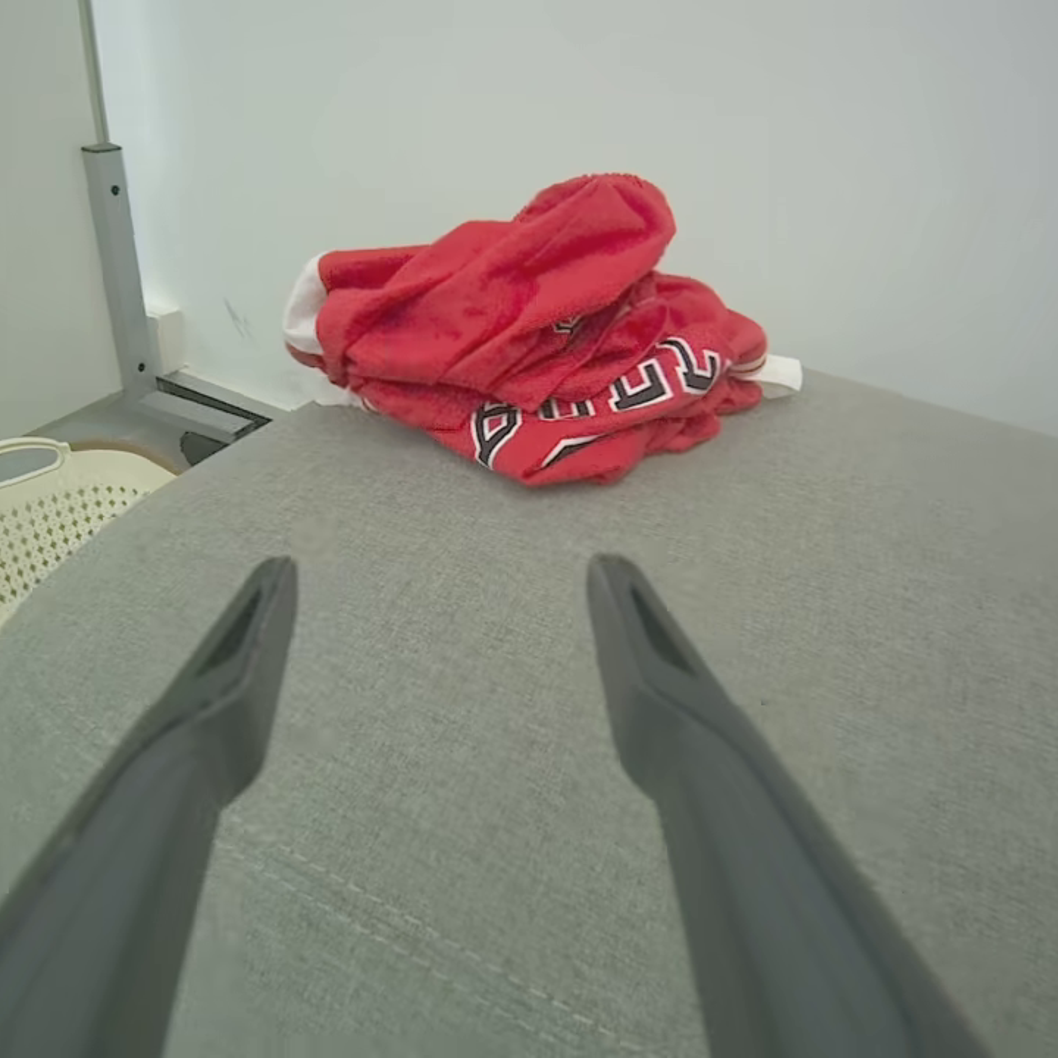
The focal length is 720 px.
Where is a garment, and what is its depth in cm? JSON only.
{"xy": [542, 329], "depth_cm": 32.7}
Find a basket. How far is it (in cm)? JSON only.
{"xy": [22, 515], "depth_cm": 71.4}
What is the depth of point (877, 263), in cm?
60.2
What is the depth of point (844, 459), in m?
0.364
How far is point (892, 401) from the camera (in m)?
0.438
